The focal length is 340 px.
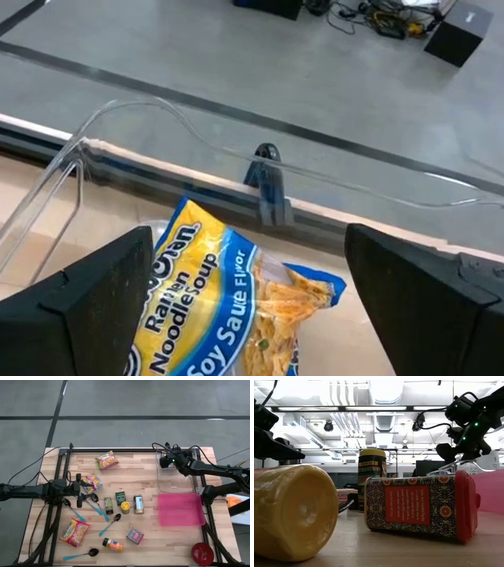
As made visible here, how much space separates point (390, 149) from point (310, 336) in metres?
1.706

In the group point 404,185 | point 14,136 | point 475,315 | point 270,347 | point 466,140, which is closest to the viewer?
point 475,315

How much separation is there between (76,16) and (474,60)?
2.695 m

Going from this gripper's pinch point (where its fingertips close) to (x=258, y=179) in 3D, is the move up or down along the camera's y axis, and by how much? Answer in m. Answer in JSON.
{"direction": "up", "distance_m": 0.025}

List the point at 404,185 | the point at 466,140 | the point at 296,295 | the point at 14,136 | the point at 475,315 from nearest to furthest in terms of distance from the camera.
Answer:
1. the point at 475,315
2. the point at 296,295
3. the point at 14,136
4. the point at 404,185
5. the point at 466,140

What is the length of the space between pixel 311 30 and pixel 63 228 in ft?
7.975

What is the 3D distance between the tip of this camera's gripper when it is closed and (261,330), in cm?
8.2

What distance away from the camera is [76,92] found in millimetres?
1490

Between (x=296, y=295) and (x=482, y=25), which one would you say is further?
(x=482, y=25)

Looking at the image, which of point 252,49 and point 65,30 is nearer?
point 65,30

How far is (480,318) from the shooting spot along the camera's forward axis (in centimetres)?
6.6

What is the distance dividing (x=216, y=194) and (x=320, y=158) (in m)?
1.423

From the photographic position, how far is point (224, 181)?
26.9cm

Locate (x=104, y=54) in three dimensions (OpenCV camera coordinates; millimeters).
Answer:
(-764, -693, 1702)

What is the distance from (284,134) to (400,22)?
161.4cm

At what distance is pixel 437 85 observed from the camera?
227.9 centimetres

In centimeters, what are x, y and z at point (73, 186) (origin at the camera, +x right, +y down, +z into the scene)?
(-14.0, -0.1, 25.6)

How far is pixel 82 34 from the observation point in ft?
5.774

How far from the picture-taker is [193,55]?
1.871 metres

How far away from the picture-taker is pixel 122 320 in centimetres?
7.8

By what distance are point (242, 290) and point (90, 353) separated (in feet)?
0.408

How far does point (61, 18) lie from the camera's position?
1.801m

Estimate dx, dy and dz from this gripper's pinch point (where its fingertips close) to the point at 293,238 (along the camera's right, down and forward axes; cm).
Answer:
(3.0, 2.2, 16.1)

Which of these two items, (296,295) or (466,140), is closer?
(296,295)

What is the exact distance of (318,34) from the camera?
2330 mm

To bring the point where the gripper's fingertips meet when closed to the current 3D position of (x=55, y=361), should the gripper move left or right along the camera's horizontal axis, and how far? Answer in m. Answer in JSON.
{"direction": "left", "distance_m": 0.033}

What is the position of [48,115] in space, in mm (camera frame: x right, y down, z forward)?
(-864, -309, 1371)
